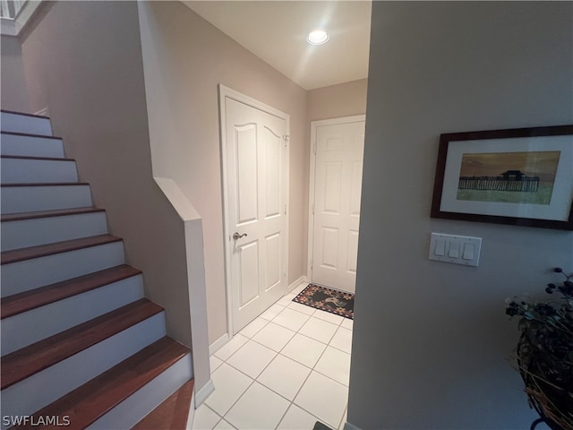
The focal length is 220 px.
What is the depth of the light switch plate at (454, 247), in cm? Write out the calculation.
Endpoints: (429, 247), (480, 252)
Actual size ≈ 20.4 cm
Size in pixels = √((480 - 429)² + (252 - 247)²) = 51 px
Depth = focal length · actual size / size in pixels = 220 · 20.4 / 51 = 88.0 cm
